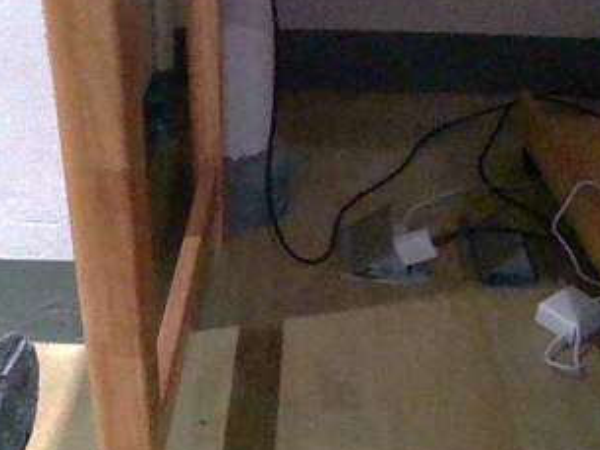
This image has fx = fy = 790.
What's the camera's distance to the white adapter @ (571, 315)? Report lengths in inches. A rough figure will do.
35 in
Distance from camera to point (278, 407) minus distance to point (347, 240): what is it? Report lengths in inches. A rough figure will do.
-9 in
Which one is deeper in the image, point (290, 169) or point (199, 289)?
Point (290, 169)
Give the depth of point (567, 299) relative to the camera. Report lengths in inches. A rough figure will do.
36 in
